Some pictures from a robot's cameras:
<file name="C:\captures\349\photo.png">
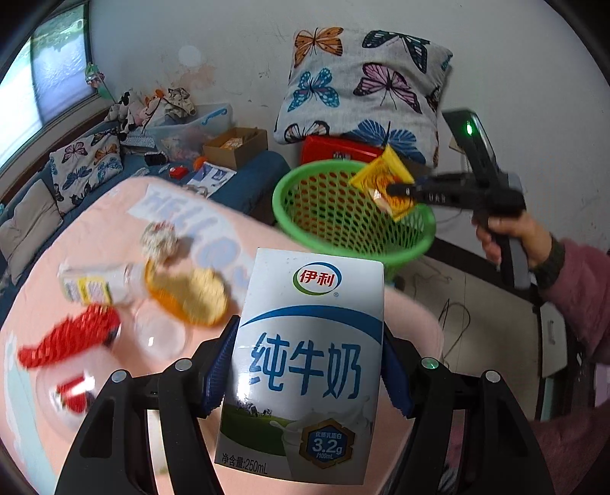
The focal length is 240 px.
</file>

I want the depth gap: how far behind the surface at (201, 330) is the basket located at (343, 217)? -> 31.3 centimetres
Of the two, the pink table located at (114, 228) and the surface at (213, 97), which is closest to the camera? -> The pink table located at (114, 228)
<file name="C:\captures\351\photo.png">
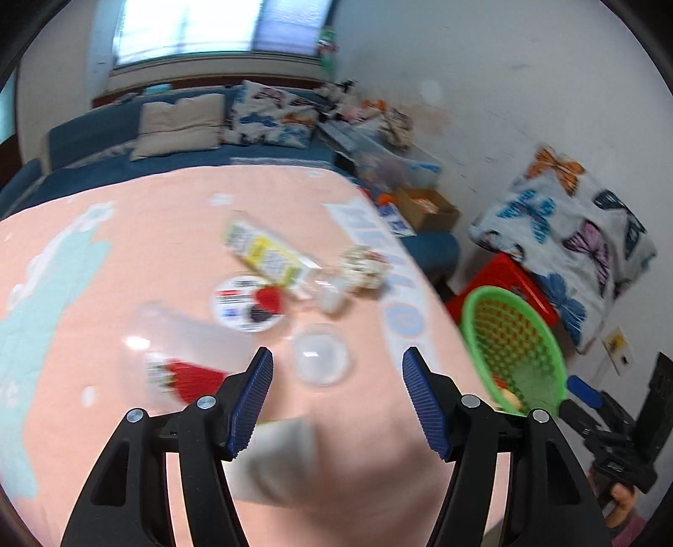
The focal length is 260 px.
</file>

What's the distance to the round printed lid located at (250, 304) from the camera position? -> 25.7 centimetres
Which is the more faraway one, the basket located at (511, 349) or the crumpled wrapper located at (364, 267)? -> The basket
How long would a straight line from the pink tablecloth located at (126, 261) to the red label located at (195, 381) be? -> 24.9 centimetres
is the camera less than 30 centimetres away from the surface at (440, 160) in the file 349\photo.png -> No
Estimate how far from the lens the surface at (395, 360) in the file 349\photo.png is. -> 8.1 centimetres
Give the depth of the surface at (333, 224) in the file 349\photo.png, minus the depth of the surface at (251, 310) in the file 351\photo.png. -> 29.6 centimetres
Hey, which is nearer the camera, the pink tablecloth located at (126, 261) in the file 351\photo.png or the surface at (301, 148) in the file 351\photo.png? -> The pink tablecloth located at (126, 261) in the file 351\photo.png
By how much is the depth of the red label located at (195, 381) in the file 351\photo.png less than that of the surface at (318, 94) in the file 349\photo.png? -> 50.4 centimetres
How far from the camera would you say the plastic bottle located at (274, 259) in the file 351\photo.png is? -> 26.8 centimetres
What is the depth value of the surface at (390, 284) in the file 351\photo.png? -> 35.5 centimetres
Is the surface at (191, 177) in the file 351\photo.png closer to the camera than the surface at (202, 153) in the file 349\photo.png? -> Yes
